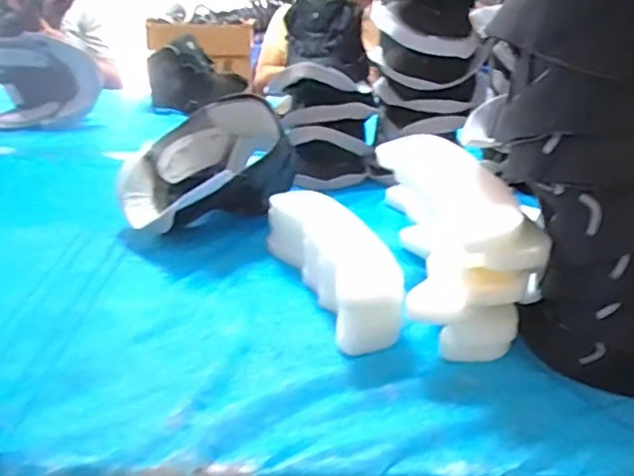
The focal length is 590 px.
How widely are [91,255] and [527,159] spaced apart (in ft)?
1.836

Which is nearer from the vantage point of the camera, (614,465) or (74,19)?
(614,465)

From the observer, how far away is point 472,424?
0.499 meters

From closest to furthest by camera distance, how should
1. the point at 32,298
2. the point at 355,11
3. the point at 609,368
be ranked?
the point at 609,368
the point at 32,298
the point at 355,11

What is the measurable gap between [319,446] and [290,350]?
0.433ft

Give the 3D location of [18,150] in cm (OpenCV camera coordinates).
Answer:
(-58.6, -17.1, 119.2)

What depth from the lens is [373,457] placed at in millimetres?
467

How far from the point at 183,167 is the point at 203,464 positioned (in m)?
0.497

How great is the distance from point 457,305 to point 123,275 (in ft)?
1.389

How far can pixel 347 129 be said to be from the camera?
1.045 metres

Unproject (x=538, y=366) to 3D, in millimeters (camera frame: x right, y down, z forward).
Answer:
(218, 127, 565)

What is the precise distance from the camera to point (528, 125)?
487mm

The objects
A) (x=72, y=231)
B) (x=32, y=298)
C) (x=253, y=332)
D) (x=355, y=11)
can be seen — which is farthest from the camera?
(x=355, y=11)

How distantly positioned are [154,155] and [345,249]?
1.184ft

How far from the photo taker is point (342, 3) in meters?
0.998

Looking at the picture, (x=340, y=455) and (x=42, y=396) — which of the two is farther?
(x=42, y=396)

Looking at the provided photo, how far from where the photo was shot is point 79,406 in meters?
0.530

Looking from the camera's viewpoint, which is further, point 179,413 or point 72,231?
point 72,231

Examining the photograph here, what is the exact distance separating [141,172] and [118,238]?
0.097 meters

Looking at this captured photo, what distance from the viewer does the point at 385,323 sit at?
0.578m

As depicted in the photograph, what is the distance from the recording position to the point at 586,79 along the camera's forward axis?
432mm

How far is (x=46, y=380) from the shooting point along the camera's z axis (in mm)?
563

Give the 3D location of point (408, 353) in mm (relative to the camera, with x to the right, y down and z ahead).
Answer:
(93, 117, 586)
